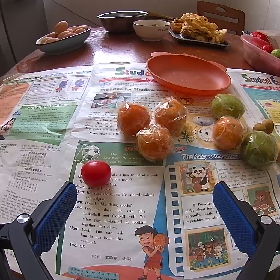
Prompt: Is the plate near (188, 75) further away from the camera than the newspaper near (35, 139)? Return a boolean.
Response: true

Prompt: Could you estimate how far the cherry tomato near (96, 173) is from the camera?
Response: The distance between the lens and the cherry tomato near (96, 173) is 0.153 m.

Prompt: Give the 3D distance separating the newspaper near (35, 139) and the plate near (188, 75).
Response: Measured in 3D, the distance from the newspaper near (35, 139) to the plate near (188, 75) is 0.292 m.

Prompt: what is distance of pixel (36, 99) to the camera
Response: Seen from the camera, pixel (36, 99) lies at a depth of 0.270 m.

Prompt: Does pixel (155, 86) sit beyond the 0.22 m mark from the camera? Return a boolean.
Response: true

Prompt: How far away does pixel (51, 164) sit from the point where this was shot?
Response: The picture puts pixel (51, 164) at a depth of 0.183 m.

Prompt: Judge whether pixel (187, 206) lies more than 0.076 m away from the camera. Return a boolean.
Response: true

